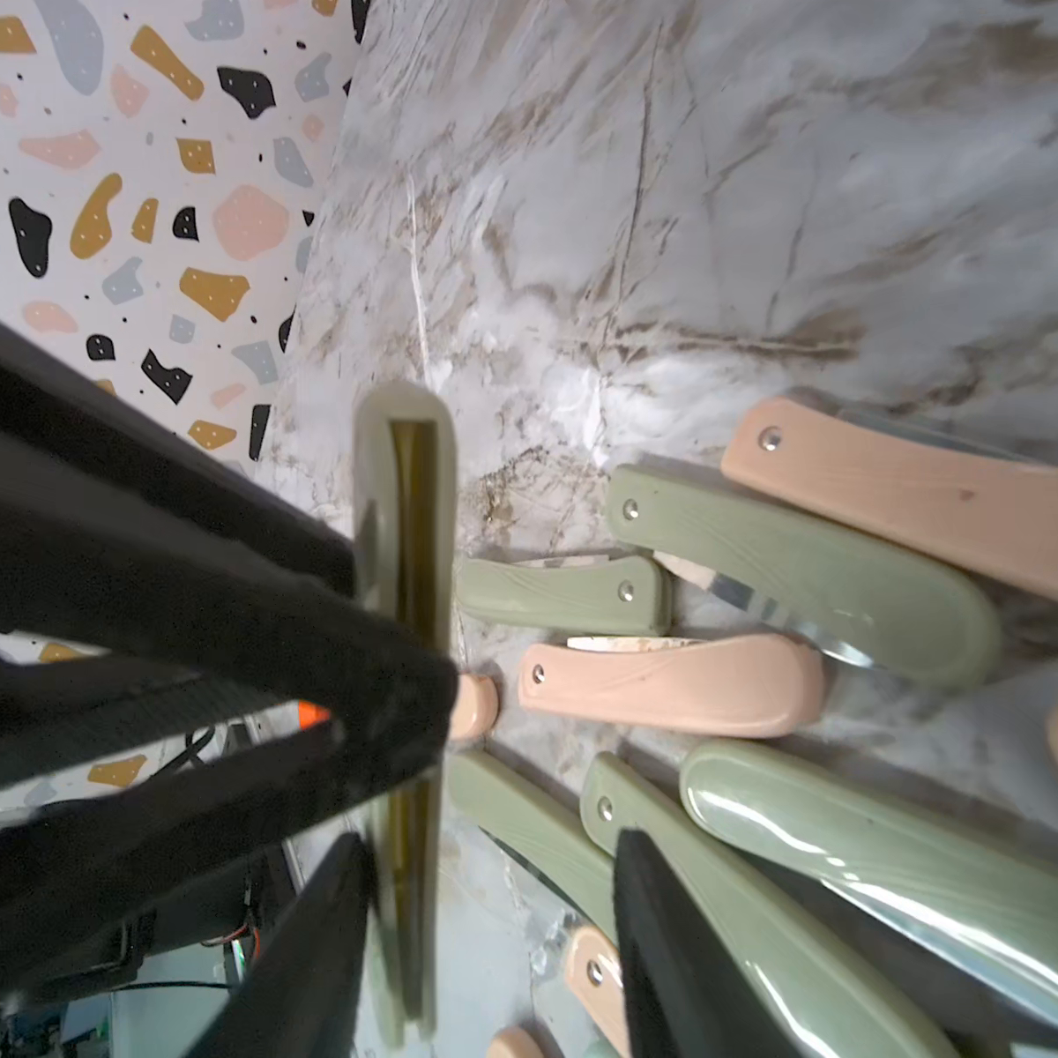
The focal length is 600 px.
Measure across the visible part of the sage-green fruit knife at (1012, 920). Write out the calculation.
Real span ≈ 2.2 cm
Edges: (986, 982), (1037, 862)
Apparent span = √((1037 - 986)² + (982 - 862)²) = 130 px
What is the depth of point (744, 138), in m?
0.170
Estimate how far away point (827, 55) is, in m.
0.154
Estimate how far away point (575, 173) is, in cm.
22.6
